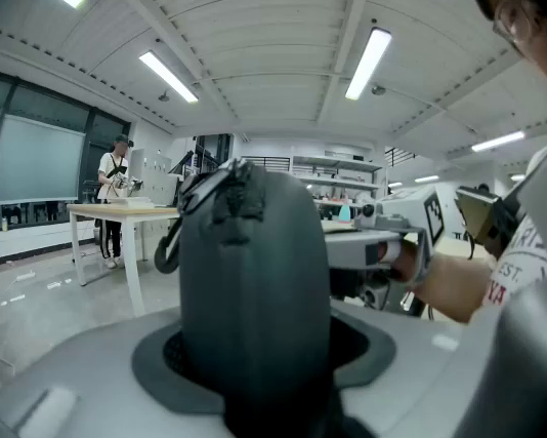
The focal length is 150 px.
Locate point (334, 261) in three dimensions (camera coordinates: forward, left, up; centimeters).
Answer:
(12.0, -5.0, -3.4)

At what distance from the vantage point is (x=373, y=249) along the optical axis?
0.120m

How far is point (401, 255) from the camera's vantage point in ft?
0.429

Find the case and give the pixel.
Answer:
(253,290)

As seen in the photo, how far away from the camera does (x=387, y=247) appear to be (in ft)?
0.414

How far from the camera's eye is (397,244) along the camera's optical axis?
12.9 cm

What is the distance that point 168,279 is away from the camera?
1.351m

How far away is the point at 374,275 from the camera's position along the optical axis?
0.480ft

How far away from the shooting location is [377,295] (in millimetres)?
129

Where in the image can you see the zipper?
(229, 200)

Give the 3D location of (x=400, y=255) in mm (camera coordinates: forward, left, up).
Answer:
(131, -128, -36)

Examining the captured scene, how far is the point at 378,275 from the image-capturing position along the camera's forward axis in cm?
14.6
